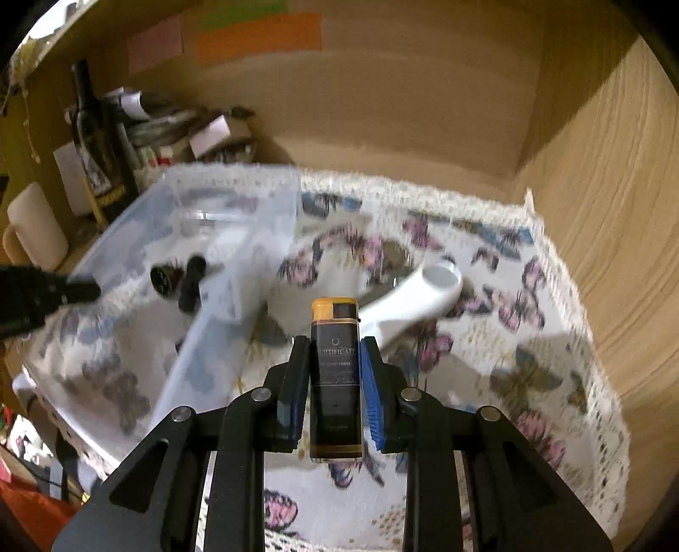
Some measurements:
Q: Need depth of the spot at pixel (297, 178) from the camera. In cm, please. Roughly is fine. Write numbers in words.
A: Twenty-three centimetres.
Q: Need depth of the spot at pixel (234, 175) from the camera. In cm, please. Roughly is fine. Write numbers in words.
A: Twenty-three centimetres.
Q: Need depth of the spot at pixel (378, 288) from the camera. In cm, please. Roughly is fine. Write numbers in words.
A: Twenty-three centimetres.
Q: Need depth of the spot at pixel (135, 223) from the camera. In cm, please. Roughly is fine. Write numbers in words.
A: Twenty centimetres.
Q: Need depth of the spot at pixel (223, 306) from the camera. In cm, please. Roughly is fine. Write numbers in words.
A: Fourteen centimetres.
